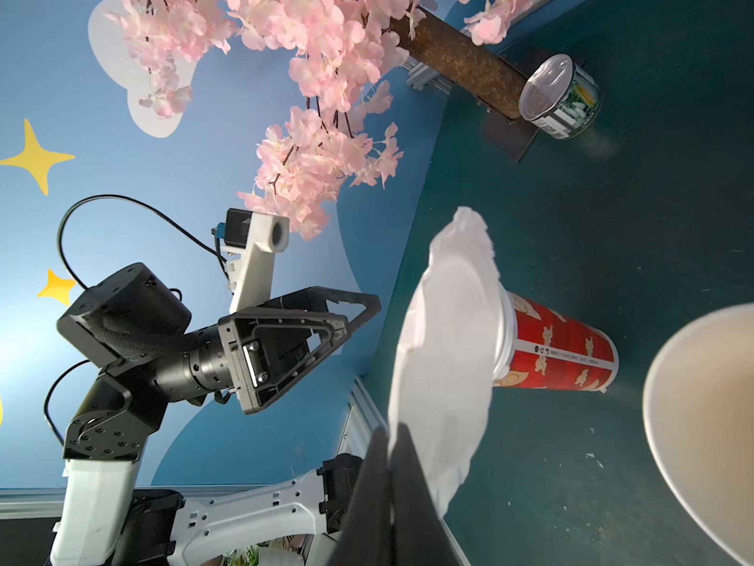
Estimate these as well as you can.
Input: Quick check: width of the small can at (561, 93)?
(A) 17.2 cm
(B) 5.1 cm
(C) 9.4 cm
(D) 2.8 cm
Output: C
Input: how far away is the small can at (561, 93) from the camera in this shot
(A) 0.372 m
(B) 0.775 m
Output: A
